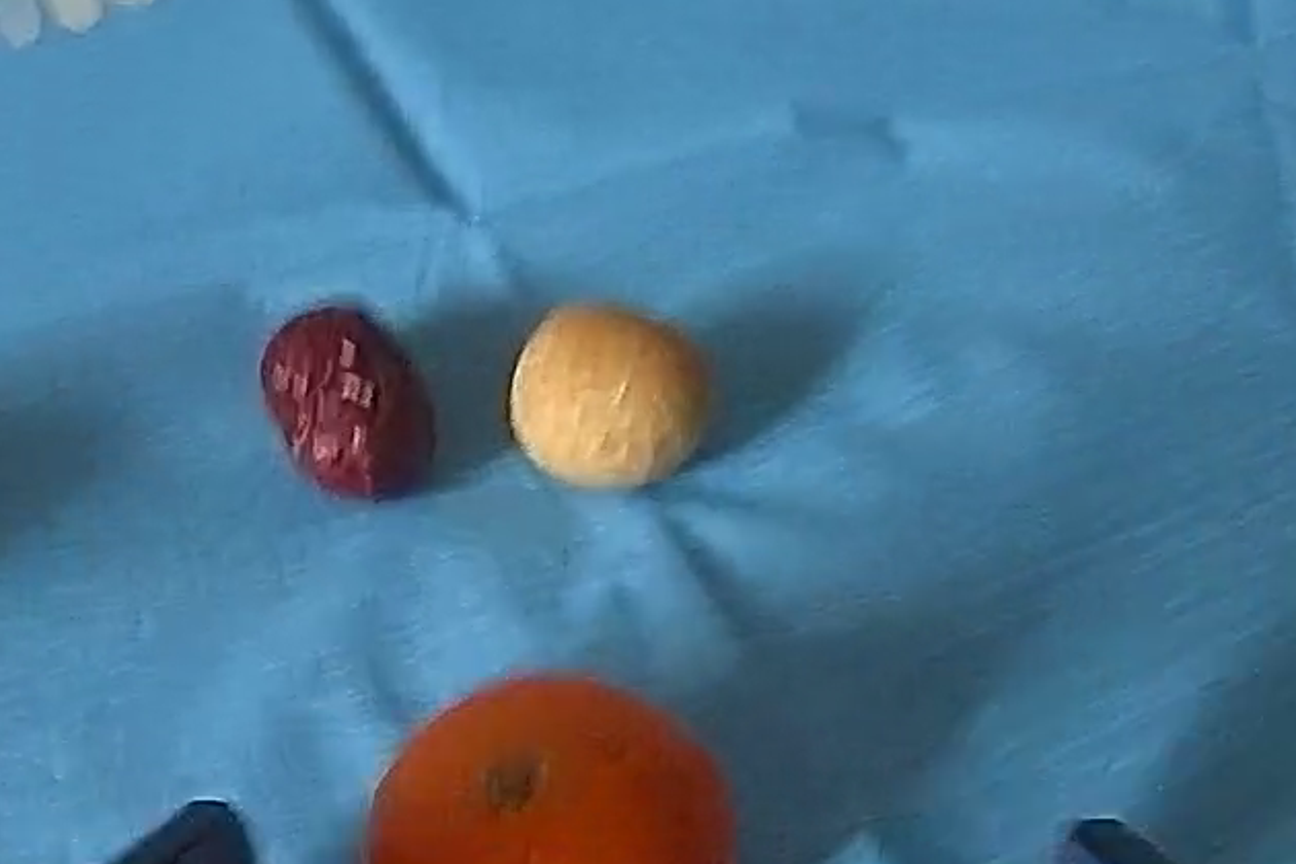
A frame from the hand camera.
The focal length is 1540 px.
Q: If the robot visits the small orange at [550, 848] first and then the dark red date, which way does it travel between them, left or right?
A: Left.
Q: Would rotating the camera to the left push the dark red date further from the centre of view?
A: No.
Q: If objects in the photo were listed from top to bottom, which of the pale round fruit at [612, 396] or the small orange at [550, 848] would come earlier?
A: The pale round fruit.
